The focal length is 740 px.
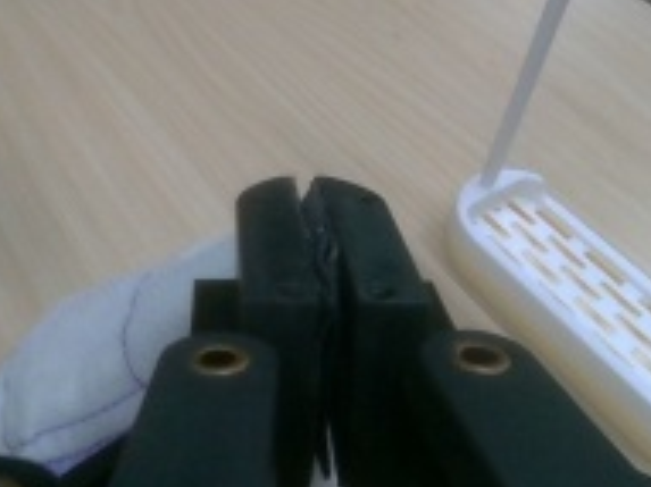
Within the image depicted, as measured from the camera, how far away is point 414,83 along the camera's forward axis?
0.462 m

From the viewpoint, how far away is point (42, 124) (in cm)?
39.1

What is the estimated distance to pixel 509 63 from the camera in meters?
0.490

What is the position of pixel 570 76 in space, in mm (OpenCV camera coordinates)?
(156, -108, 491)

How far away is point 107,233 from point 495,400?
30.9 cm

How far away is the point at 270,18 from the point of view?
19.14 inches

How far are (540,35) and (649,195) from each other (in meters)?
0.165

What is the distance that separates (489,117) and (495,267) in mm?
134

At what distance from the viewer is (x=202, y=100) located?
0.424 m

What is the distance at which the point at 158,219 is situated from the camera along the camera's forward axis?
36.1 centimetres

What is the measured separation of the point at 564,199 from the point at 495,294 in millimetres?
92

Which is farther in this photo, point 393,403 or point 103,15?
point 103,15

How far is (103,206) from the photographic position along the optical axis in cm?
36.0

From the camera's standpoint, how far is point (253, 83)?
0.440m

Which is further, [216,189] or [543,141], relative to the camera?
[543,141]

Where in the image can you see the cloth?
(97, 369)

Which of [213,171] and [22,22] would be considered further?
[22,22]

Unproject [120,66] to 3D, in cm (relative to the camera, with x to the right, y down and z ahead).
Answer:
(-12.4, -10.7, 43.2)
